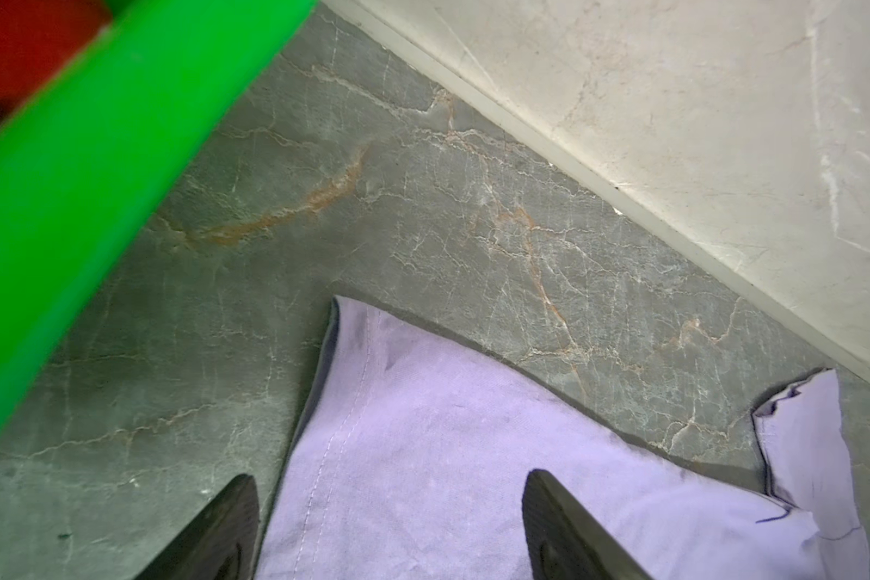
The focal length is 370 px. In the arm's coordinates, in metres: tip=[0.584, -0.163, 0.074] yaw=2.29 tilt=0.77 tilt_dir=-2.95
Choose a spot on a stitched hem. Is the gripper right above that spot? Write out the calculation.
Stitched hem: at (321, 476)
Spot straight below the gripper: (328, 458)
Error right in the picture ≈ -0.002 m
Error up in the picture ≈ -0.006 m
Picture right, in the arm's axes = (cos(yaw), sin(yaw)) = (cos(2.29), sin(2.29)) = (-0.659, 0.752)
Picture up, in the arm's axes = (-sin(yaw), cos(yaw)) = (-0.752, -0.659)
Move = error right * picture right + error up * picture up = -0.002 * (-0.659, 0.752) + (-0.006) * (-0.752, -0.659) = (0.006, 0.002) m
Goal = tip + move = (0.584, -0.163) + (0.006, 0.002) = (0.590, -0.161) m
Length of the move = sqrt(0.006^2 + 0.002^2) = 0.006 m
Lined up (within 0.02 m)? 0.006 < 0.02, so yes
